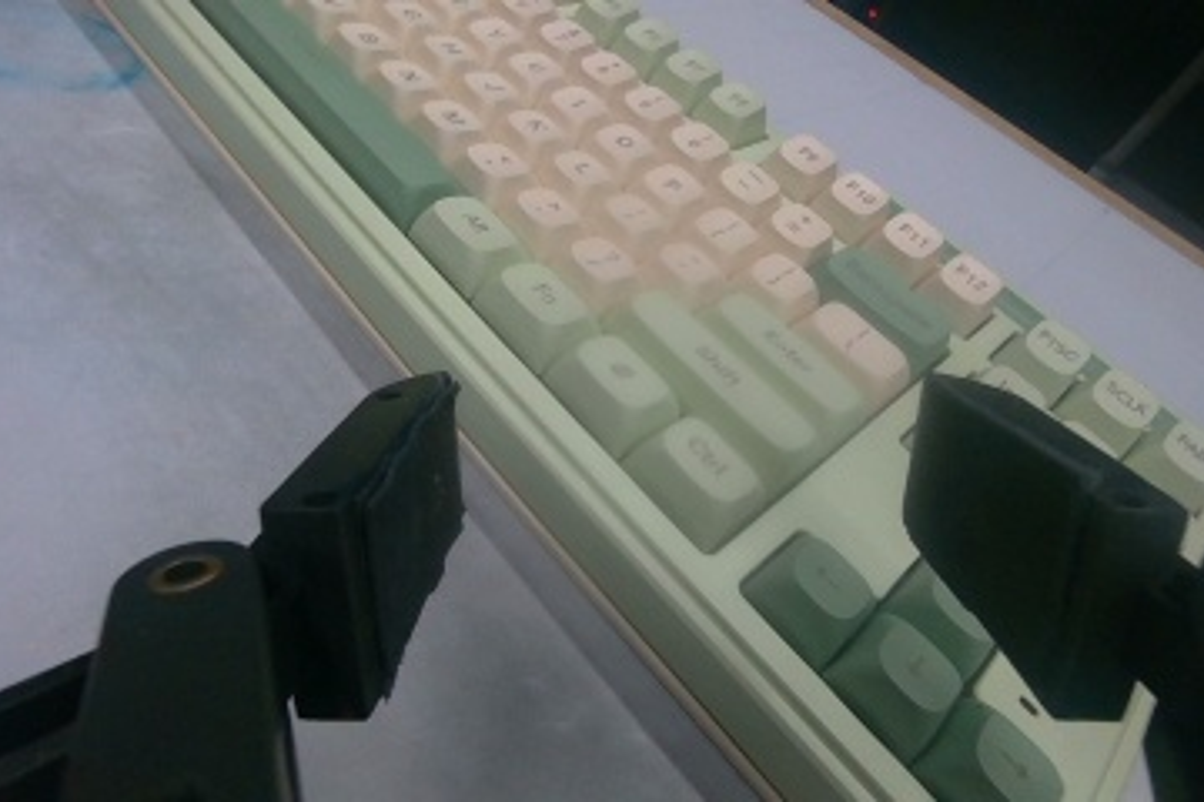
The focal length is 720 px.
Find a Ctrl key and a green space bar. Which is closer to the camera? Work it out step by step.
Ctrl key: at (683, 466), depth ≈ 12.8 cm
Green space bar: at (376, 145), depth ≈ 16.1 cm
Compare the depths: 12.8 < 16.1
Closer: Ctrl key
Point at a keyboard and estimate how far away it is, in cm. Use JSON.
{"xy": [683, 302], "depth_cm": 16.0}
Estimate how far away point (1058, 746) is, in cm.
12.0
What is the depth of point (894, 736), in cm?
11.2
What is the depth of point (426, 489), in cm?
8.5
